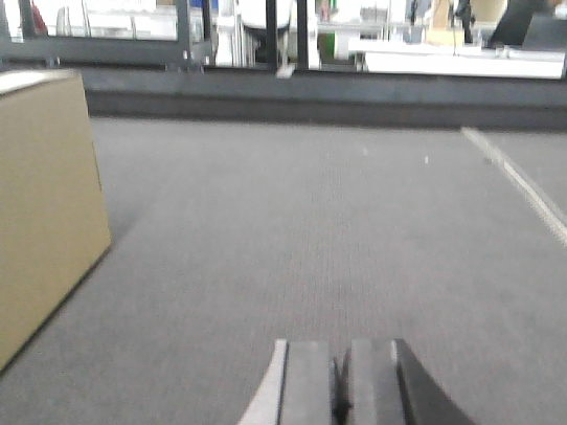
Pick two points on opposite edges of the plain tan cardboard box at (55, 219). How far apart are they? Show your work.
Physical span ≈ 17.1 cm
Opposite edges: (55, 71), (55, 308)
Span in pixels = 308 − 71 = 237 px
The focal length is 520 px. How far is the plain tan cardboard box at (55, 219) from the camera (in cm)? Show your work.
Depth = focal length × physical span ÷ span in pixels = 520 × 17.1 ÷ 237 = 37.5 cm
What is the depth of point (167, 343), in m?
0.345
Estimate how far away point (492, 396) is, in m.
0.313
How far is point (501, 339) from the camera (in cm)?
37.4
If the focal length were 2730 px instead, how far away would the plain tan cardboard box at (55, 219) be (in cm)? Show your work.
Depth = focal length × physical span ÷ span in pixels = 2730 × 17.1 ÷ 237 = 197.0 cm
